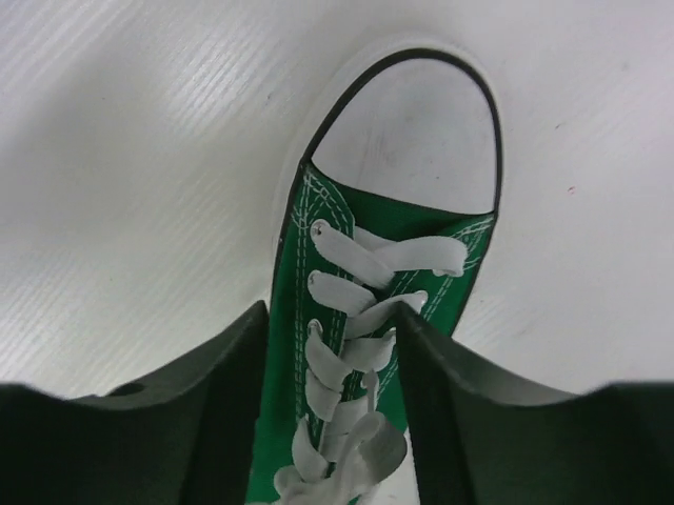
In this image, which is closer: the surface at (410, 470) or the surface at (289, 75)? The surface at (410, 470).
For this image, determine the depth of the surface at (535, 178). Approximately 7.2 inches.
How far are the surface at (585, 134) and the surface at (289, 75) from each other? Approximately 5.1 inches.
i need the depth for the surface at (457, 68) Approximately 6.6 inches.
